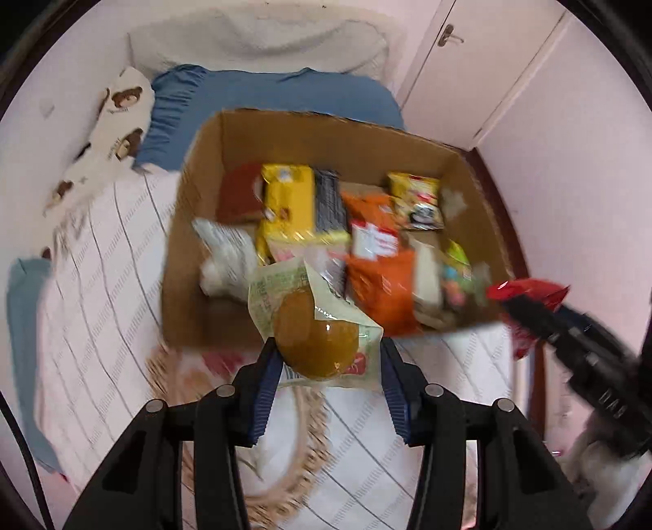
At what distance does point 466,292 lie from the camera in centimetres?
28.8

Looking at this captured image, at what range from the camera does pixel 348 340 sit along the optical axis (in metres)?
0.114

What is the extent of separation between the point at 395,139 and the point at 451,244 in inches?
6.20

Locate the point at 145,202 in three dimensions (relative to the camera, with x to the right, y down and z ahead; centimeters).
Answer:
(-25.9, -10.6, 27.4)

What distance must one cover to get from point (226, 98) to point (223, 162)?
93.1cm

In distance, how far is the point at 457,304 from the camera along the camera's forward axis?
10.79 inches

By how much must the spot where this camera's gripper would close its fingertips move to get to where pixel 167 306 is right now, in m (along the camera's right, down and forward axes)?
(-0.119, -0.012, 0.027)

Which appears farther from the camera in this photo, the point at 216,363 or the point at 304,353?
the point at 216,363

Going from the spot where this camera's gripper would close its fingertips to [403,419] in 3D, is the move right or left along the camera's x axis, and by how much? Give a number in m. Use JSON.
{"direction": "right", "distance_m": 0.027}

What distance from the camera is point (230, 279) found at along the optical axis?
8.68 inches

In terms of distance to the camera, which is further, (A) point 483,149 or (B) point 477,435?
(A) point 483,149

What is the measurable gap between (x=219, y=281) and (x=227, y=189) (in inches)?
5.49

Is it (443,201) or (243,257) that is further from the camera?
(443,201)

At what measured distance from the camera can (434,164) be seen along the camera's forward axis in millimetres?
325

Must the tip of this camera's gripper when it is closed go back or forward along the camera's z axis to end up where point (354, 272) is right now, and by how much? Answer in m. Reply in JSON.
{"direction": "forward", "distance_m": 0.118}

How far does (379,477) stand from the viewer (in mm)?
240

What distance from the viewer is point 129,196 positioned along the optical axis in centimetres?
27.1

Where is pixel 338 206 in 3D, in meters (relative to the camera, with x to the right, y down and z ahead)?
(0.013, -0.086, 0.301)

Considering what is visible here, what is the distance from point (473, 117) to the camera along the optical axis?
1.422m

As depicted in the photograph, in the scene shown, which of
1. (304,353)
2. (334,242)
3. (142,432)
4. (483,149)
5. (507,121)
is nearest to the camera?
(142,432)

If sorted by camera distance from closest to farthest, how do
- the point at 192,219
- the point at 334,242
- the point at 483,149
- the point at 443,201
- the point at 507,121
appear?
the point at 192,219 → the point at 334,242 → the point at 443,201 → the point at 507,121 → the point at 483,149

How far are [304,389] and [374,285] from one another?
14.1 cm

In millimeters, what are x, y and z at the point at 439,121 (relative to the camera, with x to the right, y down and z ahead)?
(867, -1200, 1521)

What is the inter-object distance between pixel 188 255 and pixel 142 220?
14.9 centimetres

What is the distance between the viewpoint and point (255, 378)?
0.089 meters

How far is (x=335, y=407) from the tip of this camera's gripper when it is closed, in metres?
0.174

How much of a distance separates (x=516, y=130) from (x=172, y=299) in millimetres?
2195
